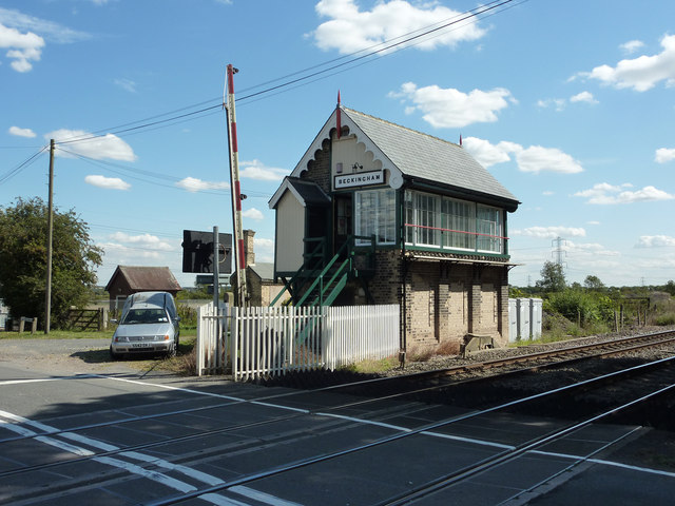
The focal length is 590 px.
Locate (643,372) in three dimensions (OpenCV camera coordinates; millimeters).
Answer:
(7303, 2853, 14000)

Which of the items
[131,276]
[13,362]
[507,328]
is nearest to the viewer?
[13,362]

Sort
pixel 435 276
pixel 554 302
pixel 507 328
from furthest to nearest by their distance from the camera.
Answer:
1. pixel 554 302
2. pixel 507 328
3. pixel 435 276

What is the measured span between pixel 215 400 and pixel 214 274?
460 cm

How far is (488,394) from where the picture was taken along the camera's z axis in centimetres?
1023

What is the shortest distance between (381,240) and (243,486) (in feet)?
43.6

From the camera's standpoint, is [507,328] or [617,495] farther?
[507,328]

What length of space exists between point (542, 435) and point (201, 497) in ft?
14.3

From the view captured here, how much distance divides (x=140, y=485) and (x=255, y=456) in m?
1.33

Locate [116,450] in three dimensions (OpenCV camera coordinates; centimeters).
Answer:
(-243, 217, 645)

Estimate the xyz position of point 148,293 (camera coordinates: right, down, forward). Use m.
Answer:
(-5.95, 1.28, 18.47)

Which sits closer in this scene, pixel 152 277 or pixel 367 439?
pixel 367 439

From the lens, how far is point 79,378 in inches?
493

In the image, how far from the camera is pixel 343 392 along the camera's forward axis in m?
10.7

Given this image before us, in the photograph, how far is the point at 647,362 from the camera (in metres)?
16.1

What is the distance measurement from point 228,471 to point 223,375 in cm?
726

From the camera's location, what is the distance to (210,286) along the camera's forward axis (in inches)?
579

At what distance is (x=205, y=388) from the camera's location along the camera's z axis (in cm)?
1124

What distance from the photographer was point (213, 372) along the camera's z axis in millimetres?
13062

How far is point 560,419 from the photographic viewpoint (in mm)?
8375

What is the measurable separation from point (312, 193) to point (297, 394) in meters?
10.1

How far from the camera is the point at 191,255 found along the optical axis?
46.0 feet

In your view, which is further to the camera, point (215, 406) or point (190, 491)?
point (215, 406)
